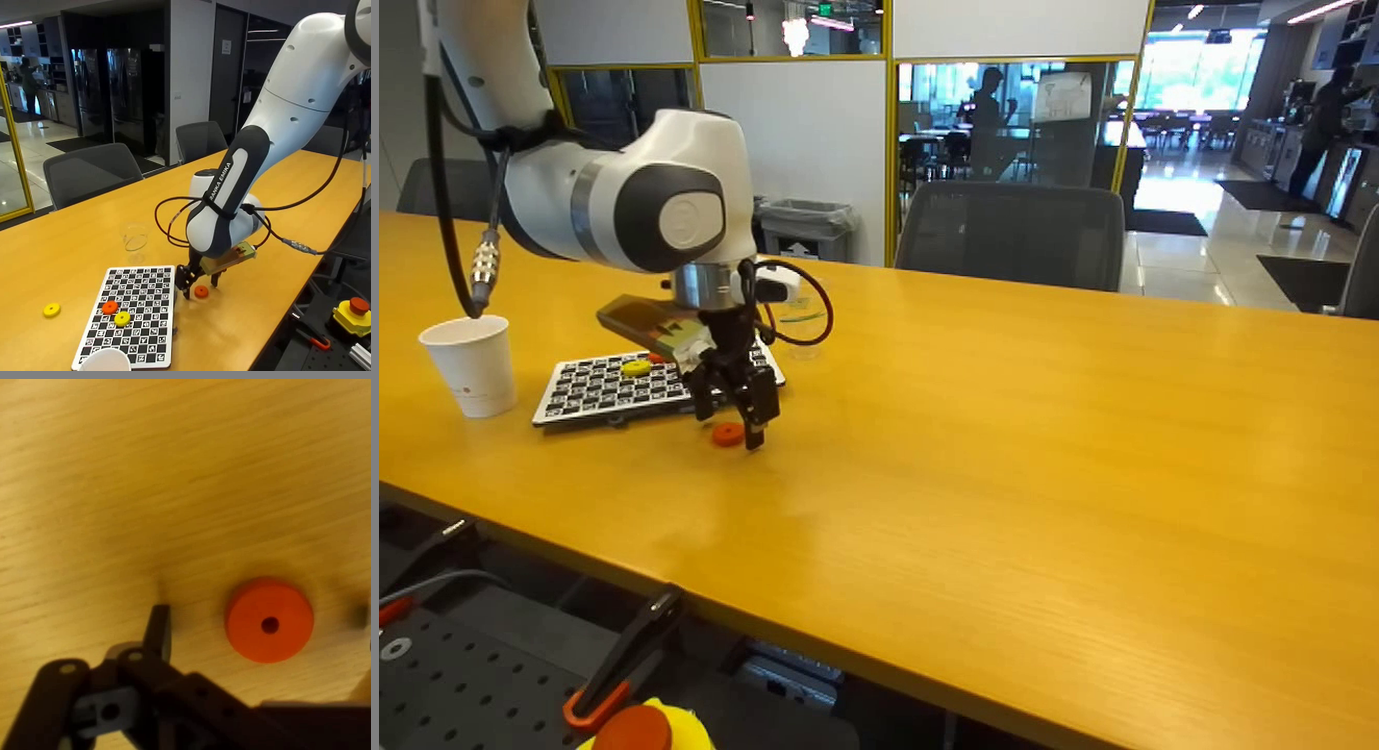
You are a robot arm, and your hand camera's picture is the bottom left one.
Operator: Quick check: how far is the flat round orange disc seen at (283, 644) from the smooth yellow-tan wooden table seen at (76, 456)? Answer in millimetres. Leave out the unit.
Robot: 110
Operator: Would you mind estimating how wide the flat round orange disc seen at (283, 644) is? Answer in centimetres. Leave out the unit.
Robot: 3.6
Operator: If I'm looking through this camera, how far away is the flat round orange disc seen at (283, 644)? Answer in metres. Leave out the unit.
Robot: 0.157
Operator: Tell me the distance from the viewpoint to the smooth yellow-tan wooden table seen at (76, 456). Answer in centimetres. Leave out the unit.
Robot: 14.3
